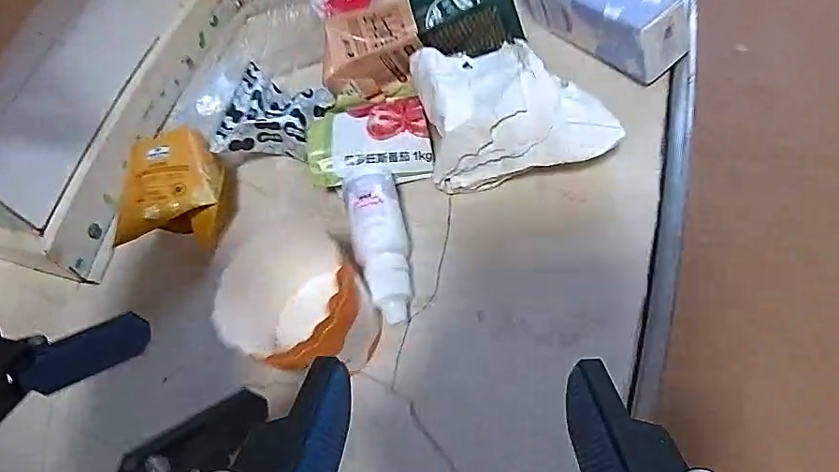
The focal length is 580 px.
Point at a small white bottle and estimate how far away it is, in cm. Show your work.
Pixel: (378, 229)
Opposite edges: (365, 174), (398, 324)
Size in pixels = sqrt((398 - 365)**2 + (324 - 174)**2) = 154 px
True size ~ 6.7 cm
Distance = focal length * true size / size in pixels = 580 * 6.7 / 154 = 25.2 cm
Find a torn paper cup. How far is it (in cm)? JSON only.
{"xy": [290, 302], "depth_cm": 24.5}
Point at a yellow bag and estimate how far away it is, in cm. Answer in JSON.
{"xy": [173, 181], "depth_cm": 27.8}
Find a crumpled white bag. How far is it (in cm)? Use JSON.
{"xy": [505, 115], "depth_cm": 23.7}
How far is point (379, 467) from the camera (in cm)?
21.9
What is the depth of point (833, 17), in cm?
24.9
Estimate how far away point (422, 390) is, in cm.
23.0
